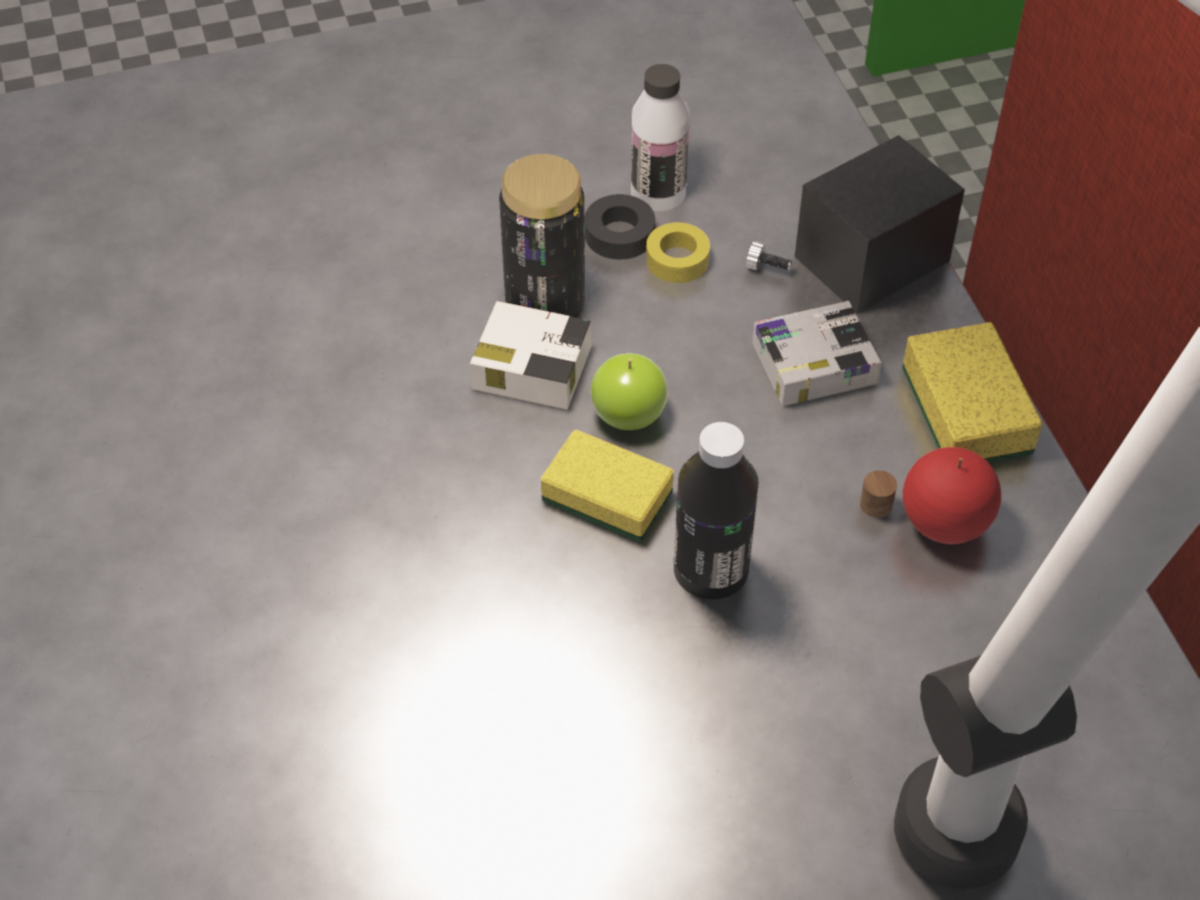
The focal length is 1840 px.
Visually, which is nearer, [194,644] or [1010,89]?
[194,644]

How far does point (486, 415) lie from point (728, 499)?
0.275 m

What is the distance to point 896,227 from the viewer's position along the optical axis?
1487 mm

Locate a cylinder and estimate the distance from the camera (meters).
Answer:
[878,493], 1.390 meters

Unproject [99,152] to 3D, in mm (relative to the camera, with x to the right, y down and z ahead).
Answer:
(-454, -270, 1666)

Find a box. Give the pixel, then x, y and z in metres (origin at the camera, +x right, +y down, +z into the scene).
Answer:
[531,355], at (-0.055, -0.076, 1.468)

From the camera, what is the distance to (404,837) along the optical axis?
1.240 meters

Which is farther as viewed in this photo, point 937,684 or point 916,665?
point 916,665

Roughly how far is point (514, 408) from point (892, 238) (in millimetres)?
337

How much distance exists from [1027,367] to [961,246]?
2.295 feet

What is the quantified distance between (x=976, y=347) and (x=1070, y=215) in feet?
2.157

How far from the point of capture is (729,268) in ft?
5.168

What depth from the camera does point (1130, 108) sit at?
187.6cm

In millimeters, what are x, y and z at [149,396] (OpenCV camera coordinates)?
(-364, -43, 1485)

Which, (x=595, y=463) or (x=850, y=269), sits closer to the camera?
(x=595, y=463)

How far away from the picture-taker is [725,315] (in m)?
1.541

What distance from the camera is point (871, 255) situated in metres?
1.492

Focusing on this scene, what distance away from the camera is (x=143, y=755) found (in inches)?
50.37

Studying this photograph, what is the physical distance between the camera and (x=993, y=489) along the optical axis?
135.5 cm
